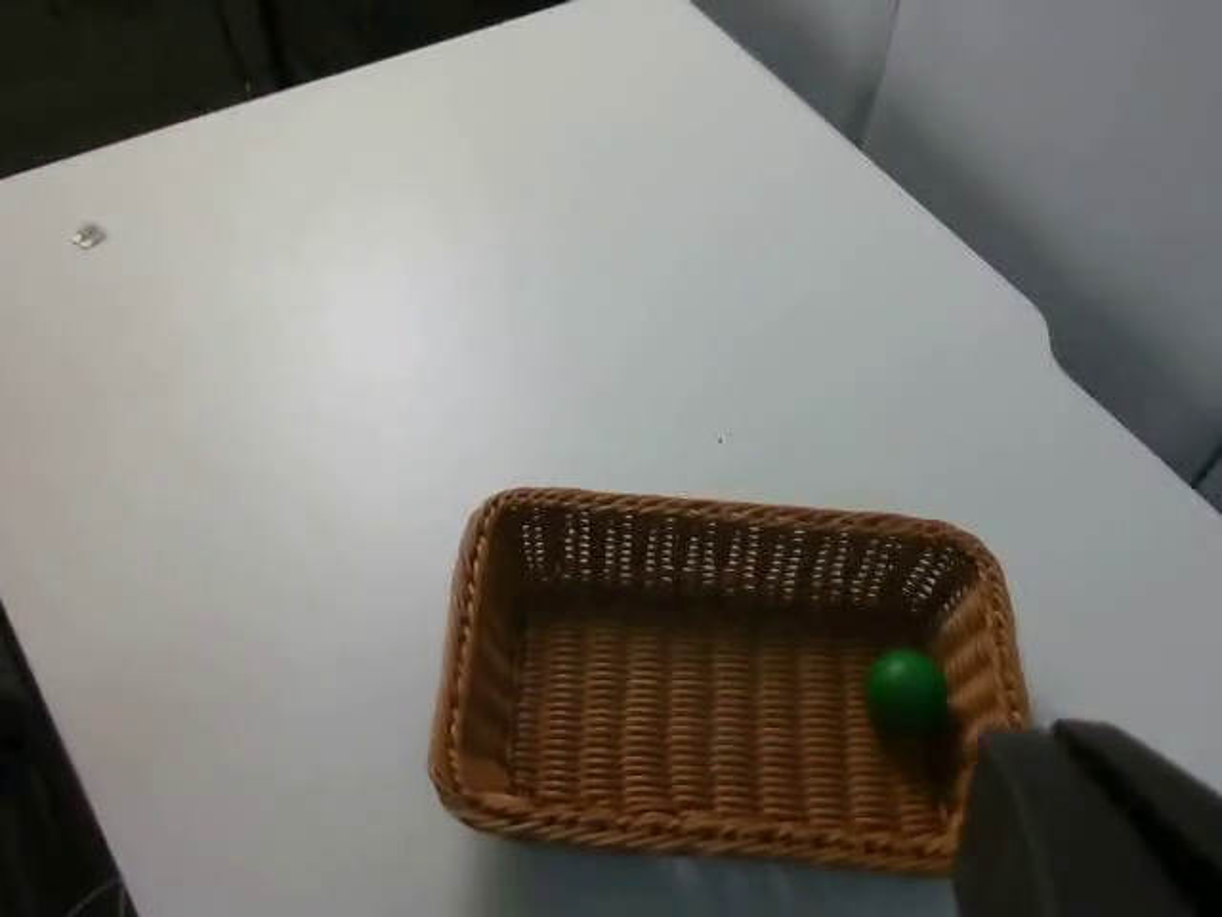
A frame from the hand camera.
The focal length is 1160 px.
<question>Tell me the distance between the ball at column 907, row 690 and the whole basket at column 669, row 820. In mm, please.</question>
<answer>About 157 mm.</answer>
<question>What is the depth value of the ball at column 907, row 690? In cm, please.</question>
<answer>That's 62.2 cm.</answer>
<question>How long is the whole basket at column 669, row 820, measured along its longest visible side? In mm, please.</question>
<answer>around 291 mm</answer>
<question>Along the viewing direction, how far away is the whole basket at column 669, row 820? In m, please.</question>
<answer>Maybe 0.550 m.</answer>
